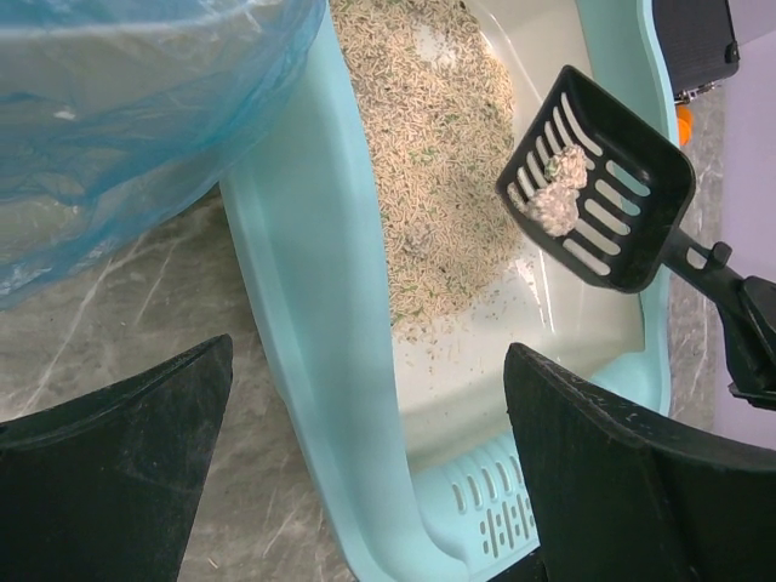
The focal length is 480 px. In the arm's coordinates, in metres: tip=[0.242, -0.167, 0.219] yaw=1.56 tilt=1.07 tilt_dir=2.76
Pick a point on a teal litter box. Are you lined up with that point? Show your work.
Teal litter box: pixel (416, 524)
Spot straight below the gripper: (212, 338)
Gap right in the image ≈ 0.085 m
Gap up in the image ≈ -0.101 m
Image right, in the arm's axes = (cos(yaw), sin(yaw)) = (cos(1.56), sin(1.56)) = (0.011, 1.000)
Image up, in the arm's axes = (-sin(yaw), cos(yaw)) = (-1.000, 0.011)
Move = gap right * image right + gap up * image up = 0.085 * (0.011, 1.000) + (-0.101) * (-1.000, 0.011) = (0.102, 0.084) m
New position = tip + move = (0.242, -0.167) + (0.102, 0.084) = (0.344, -0.083) m
Distance to move = sqrt(0.102^2 + 0.084^2) = 0.132 m
Lined up (within 0.02 m)? 0.132 >= 0.02, so no
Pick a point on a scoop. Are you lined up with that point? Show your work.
Scoop: pixel (637, 194)
Spot straight below the gripper: (212, 338)
Gap right in the image ≈ 0.216 m
Gap up in the image ≈ 0.093 m
Image right, in the arm's axes = (cos(yaw), sin(yaw)) = (cos(1.56), sin(1.56)) = (0.011, 1.000)
Image up, in the arm's axes = (-sin(yaw), cos(yaw)) = (-1.000, 0.011)
Move = gap right * image right + gap up * image up = 0.216 * (0.011, 1.000) + 0.093 * (-1.000, 0.011) = (-0.091, 0.217) m
New position = tip + move = (0.242, -0.167) + (-0.091, 0.217) = (0.151, 0.050) m
Distance to move = sqrt((-0.091)^2 + 0.217^2) = 0.235 m
Lined up (within 0.02 m)? 0.235 >= 0.02, so no
